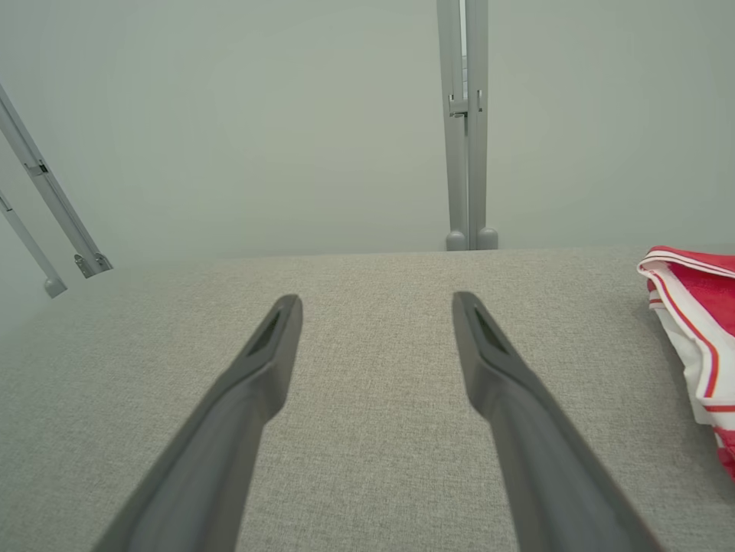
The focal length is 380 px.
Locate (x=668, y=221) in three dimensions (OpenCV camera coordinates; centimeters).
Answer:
(52.5, -9.4, 64.9)

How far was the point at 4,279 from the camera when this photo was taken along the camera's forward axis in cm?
74.6

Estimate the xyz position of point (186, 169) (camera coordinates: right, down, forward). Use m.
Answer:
(-0.382, -0.224, 0.783)

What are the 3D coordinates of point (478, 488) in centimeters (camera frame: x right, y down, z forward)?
(6.7, 12.7, 22.4)

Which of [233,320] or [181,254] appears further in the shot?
[181,254]

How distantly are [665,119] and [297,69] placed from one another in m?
0.598

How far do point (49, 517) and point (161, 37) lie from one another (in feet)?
2.428

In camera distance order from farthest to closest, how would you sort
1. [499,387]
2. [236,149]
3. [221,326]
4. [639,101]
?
[236,149] > [639,101] > [221,326] > [499,387]

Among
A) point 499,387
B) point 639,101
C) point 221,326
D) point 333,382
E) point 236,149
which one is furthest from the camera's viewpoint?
point 236,149

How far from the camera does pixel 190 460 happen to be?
6.3 cm

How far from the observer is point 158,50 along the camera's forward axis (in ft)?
2.194

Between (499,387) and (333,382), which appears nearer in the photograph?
(499,387)

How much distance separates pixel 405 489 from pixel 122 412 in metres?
0.251

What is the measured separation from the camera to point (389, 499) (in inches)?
8.97

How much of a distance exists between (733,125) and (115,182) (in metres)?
1.160

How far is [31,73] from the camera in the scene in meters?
0.727

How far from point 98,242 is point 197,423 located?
3.577 feet

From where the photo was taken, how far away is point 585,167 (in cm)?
62.9

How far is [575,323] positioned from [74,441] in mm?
434

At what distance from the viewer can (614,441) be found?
23.3 cm

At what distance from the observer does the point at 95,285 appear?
1.867 feet

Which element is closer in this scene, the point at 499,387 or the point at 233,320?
the point at 499,387

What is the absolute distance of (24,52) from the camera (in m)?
0.705
